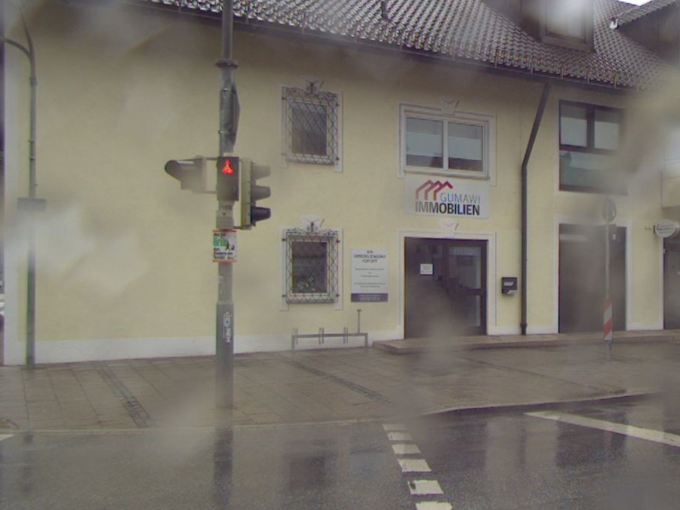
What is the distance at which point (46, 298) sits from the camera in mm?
13518

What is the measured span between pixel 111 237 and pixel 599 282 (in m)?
9.05

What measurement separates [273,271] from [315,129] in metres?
3.13

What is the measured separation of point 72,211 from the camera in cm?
1372

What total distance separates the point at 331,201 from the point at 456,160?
4623 millimetres

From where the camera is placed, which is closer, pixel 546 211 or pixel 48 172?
pixel 48 172

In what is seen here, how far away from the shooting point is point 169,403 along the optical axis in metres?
14.1

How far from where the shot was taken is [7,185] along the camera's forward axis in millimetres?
13364

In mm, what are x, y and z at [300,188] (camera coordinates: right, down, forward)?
(-761, -1285, 15252)

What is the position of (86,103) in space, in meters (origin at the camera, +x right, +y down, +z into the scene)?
(-4.39, -2.54, 13.83)

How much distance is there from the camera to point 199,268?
47.6 ft

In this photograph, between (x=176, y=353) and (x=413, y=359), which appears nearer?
(x=413, y=359)

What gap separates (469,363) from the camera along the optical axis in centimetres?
1249

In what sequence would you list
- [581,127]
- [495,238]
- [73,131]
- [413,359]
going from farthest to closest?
[581,127], [495,238], [73,131], [413,359]

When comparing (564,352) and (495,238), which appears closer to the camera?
(564,352)

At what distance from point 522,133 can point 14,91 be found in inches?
412

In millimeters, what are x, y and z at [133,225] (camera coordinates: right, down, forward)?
(-3684, -503, 14074)

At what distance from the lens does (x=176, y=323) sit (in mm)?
14301

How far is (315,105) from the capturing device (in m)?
16.0

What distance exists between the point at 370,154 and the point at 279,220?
8.02ft

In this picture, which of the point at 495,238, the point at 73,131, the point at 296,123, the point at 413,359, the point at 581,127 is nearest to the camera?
the point at 413,359

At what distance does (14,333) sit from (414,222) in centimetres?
788

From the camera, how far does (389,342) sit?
14838mm
